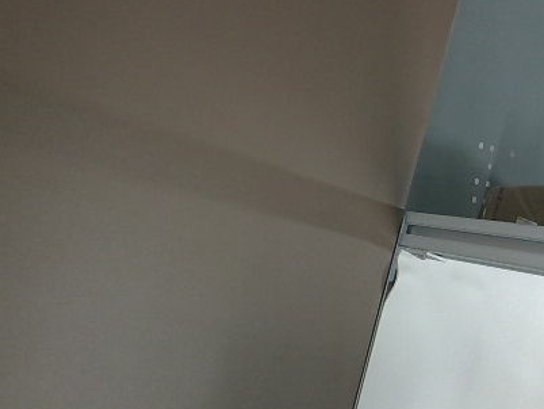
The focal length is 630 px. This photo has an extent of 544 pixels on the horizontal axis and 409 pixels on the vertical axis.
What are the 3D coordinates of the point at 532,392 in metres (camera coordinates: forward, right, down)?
(0.815, 0.343, 0.247)

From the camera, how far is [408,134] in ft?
1.966

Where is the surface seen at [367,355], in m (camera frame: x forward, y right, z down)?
(0.619, 0.095, 0.150)

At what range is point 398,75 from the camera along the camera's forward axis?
1.898ft

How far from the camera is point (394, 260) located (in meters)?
0.620

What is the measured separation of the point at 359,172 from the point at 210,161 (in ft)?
0.515

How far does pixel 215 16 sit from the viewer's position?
0.459 meters

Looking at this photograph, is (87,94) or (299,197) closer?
(87,94)

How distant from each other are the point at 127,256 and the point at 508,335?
518mm

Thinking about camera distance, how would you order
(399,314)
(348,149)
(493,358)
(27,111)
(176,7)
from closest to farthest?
(27,111) < (176,7) < (348,149) < (399,314) < (493,358)

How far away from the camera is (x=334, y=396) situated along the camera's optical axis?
59.8 centimetres

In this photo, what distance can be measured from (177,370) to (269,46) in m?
0.264

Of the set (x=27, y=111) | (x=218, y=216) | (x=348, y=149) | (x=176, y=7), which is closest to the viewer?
(x=27, y=111)

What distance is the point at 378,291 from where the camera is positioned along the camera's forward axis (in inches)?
24.10

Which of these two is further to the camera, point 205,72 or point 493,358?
point 493,358

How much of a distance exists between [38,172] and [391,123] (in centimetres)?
32.2

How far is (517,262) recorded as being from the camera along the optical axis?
0.508 meters

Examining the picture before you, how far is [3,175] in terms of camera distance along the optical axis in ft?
1.285

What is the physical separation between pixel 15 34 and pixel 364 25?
0.954ft

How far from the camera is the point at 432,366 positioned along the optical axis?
685 millimetres

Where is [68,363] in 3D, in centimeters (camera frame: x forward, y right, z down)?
(43.6, -14.1, 11.1)

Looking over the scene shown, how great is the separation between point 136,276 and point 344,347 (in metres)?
0.234

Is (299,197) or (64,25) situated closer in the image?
(64,25)
